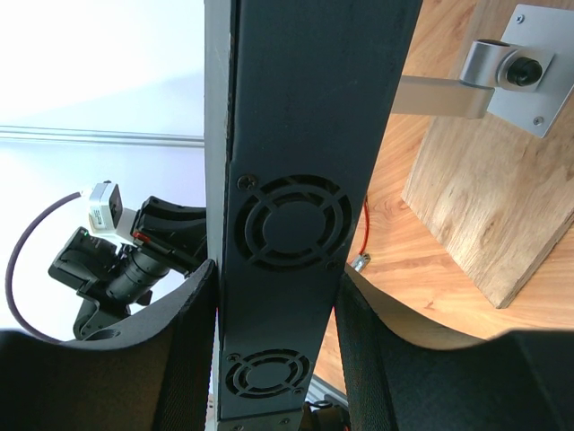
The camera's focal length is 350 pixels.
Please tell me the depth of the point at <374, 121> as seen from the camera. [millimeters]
91 millimeters

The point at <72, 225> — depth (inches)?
38.2 inches

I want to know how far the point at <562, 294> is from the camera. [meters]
0.313 meters

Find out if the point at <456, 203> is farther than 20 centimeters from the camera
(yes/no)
yes

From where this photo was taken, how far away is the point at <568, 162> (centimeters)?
29.7 centimeters

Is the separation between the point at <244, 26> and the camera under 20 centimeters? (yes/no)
yes

